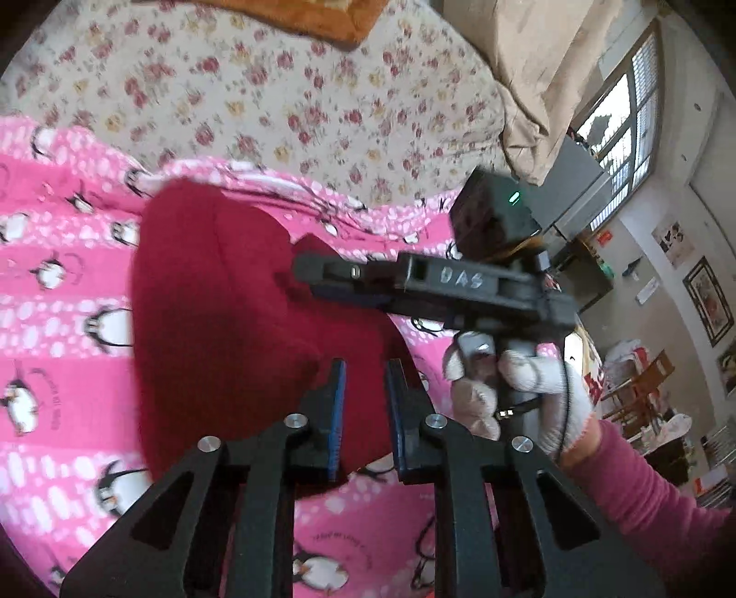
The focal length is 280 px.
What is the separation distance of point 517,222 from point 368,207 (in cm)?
37.2

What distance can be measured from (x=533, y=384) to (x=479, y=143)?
0.704 m

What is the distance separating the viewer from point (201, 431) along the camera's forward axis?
0.489 ft

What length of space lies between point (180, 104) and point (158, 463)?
396 millimetres

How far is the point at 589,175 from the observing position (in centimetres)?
81.5

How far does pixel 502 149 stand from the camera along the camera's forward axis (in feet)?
2.253

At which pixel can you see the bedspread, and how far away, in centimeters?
[275,101], 32.4 centimeters

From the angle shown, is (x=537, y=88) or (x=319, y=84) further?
(x=537, y=88)

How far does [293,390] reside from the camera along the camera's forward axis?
207 mm

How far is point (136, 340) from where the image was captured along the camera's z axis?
0.164 m

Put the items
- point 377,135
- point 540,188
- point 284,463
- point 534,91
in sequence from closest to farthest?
point 284,463 → point 377,135 → point 534,91 → point 540,188

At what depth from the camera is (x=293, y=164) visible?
15.07 inches

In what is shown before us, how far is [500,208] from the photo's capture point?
0.510ft

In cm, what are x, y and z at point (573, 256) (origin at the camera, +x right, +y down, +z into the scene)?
(325.8, -69.4, 349.6)

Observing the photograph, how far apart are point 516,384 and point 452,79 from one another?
2.058 feet

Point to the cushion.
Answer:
(299, 18)

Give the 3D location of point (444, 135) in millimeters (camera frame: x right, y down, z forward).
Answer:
(184, -385, 556)

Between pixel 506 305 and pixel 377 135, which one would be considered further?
pixel 377 135

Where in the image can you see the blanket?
(60, 331)

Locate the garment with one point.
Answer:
[221, 313]

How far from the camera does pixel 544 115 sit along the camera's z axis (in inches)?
25.40
